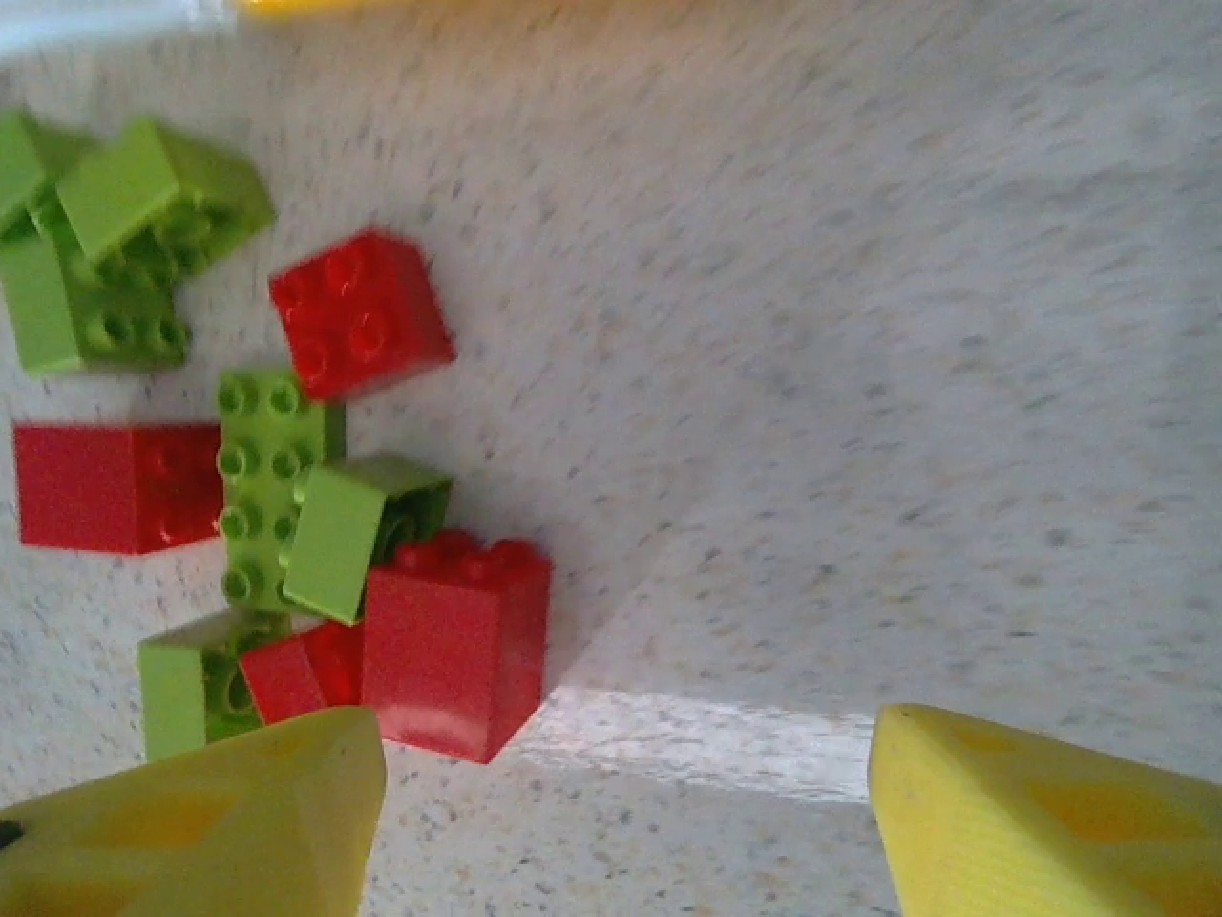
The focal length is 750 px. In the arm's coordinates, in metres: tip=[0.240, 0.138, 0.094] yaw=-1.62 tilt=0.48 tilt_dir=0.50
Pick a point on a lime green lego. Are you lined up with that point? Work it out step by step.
Lime green lego: pixel (277, 430)
Going straight down, the gripper lands at: (718, 597)
Offset right in the image ≈ -0.109 m
Offset up in the image ≈ 0.039 m
Image right, in the arm's axes = (cos(yaw), sin(yaw)) = (cos(-1.62), sin(-1.62)) = (-0.049, -0.999)
Image up, in the arm's axes = (-sin(yaw), cos(yaw)) = (0.999, -0.049)
Move = offset right · image right + offset up · image up = -0.109 · (-0.049, -0.999) + 0.039 · (0.999, -0.049) = (0.044, 0.107) m
Goal = tip + move = (0.240, 0.138) + (0.044, 0.107) = (0.284, 0.245) m
Distance to move = √(0.044² + 0.107²) = 0.116 m
Lined up (within 0.02 m)? 0.116 ≥ 0.02, so no
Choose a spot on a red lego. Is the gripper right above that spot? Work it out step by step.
Red lego: pixel (358, 310)
Going straight down, the gripper lands at: (718, 597)
Offset right in the image ≈ -0.077 m
Offset up in the image ≈ 0.066 m
Image right, in the arm's axes = (cos(yaw), sin(yaw)) = (cos(-1.62), sin(-1.62)) = (-0.049, -0.999)
Image up, in the arm's axes = (-sin(yaw), cos(yaw)) = (0.999, -0.049)
Move = offset right · image right + offset up · image up = -0.077 · (-0.049, -0.999) + 0.066 · (0.999, -0.049) = (0.070, 0.074) m
Goal = tip + move = (0.240, 0.138) + (0.070, 0.074) = (0.310, 0.212) m
Distance to move = √(0.070² + 0.074²) = 0.102 m
Lined up (within 0.02 m)? 0.102 ≥ 0.02, so no
